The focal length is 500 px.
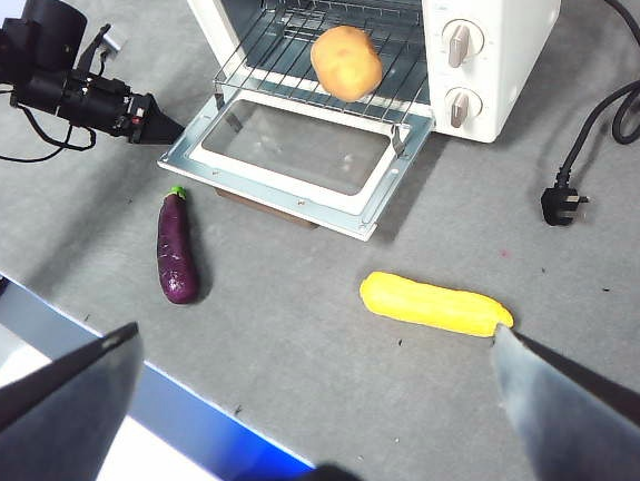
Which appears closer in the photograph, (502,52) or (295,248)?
(502,52)

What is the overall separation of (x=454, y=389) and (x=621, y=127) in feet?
1.075

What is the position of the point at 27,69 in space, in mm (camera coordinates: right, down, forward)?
(-291, -170, 501)

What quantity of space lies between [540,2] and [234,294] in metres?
0.418

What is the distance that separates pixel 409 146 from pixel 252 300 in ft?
0.758

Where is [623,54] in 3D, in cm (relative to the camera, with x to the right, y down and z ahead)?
(34.6, -21.3, 57.3)

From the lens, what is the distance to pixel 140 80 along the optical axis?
764 millimetres

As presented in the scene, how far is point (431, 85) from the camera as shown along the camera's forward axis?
488 millimetres

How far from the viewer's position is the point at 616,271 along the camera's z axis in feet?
1.471

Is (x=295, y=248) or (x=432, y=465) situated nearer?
(x=432, y=465)

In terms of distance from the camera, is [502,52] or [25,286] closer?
[502,52]

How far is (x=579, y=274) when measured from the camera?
45.5 centimetres

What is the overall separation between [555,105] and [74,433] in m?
0.585

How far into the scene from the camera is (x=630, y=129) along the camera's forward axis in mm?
519

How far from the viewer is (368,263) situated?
0.513 meters

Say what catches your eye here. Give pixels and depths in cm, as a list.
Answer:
- tabletop [289,320]: 49.9 cm

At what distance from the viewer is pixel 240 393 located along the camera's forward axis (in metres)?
0.471

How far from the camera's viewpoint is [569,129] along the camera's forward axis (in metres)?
0.537
